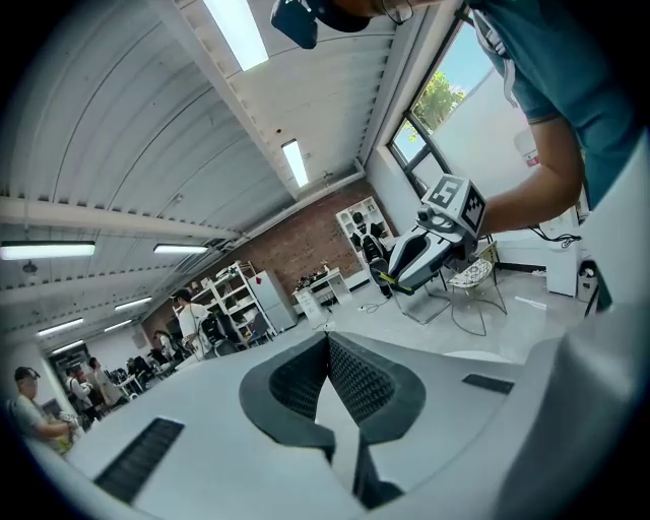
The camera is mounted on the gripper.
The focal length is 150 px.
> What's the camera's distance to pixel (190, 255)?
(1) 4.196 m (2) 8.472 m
1
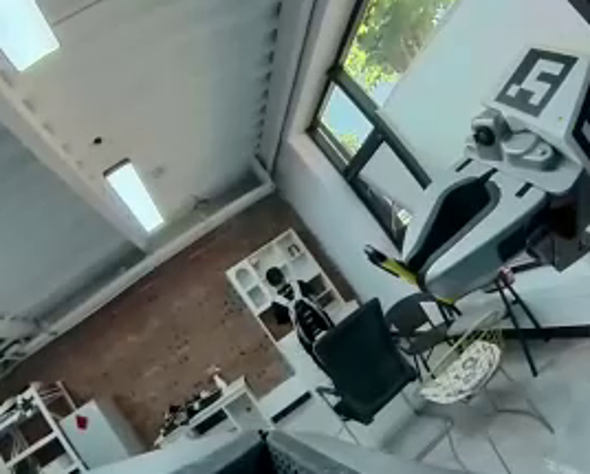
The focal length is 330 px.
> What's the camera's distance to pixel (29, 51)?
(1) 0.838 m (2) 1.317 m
2
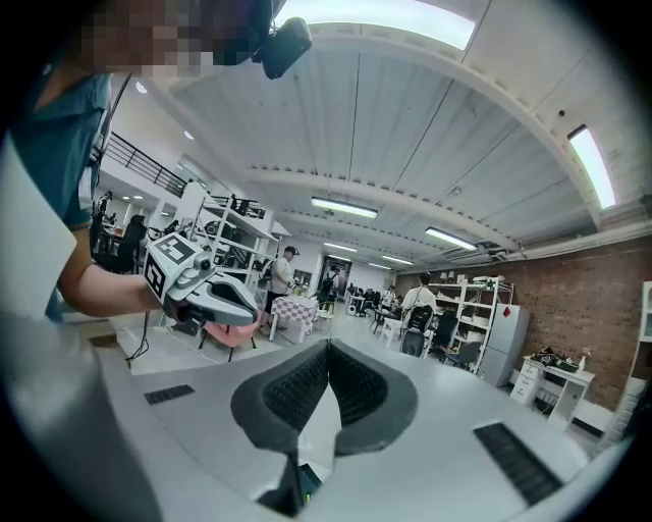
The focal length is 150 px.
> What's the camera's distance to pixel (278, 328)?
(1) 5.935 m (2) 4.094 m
2
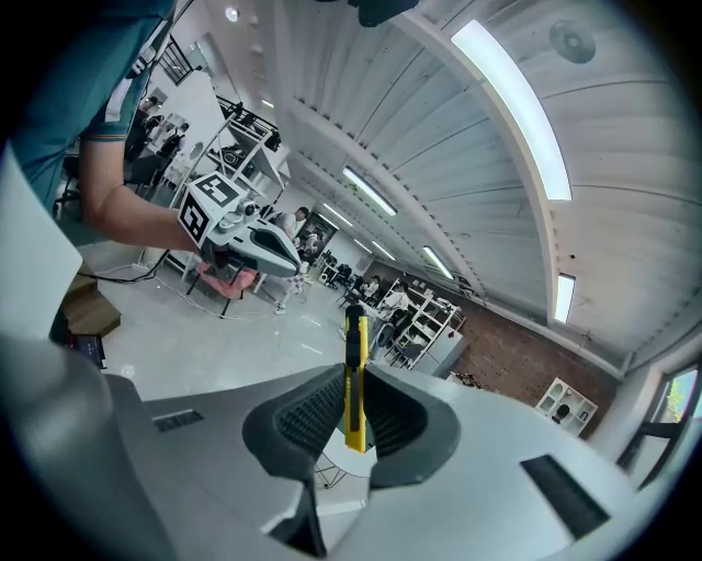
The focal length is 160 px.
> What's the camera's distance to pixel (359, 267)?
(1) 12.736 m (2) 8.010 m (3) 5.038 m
2
